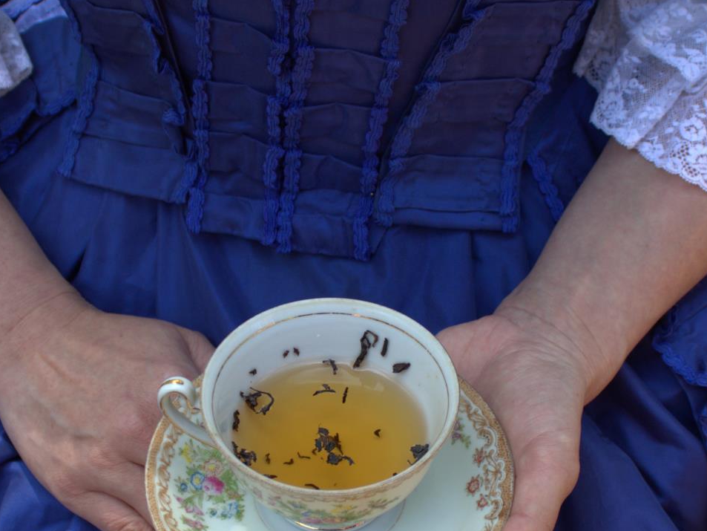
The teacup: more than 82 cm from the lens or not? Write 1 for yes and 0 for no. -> 0
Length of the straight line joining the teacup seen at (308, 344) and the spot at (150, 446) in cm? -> 7.4 cm.
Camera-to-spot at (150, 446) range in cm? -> 60.1 cm.
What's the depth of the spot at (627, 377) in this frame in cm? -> 66.0 cm.
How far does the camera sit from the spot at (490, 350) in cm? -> 63.6 cm.
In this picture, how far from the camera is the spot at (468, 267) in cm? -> 68.0 cm.
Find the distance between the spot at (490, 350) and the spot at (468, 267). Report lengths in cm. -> 5.8 cm.
